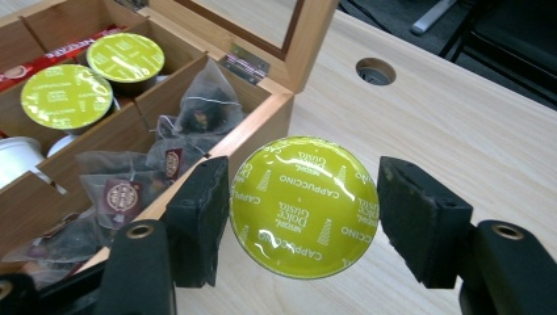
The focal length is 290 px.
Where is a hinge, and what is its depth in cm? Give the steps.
Pixel: (242, 62)
Endpoints: (239, 76), (252, 53)
Size in pixels = √((252 - 239)² + (76 - 53)²) = 26 px
Real size ≈ 2.0 cm
Depth = focal length · real size / size in pixels = 290 · 2.0 / 26 = 22.3 cm
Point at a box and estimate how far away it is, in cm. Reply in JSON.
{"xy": [196, 34], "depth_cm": 23.7}
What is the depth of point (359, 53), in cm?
36.2
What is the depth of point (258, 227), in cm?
8.3
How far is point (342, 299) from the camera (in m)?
0.207
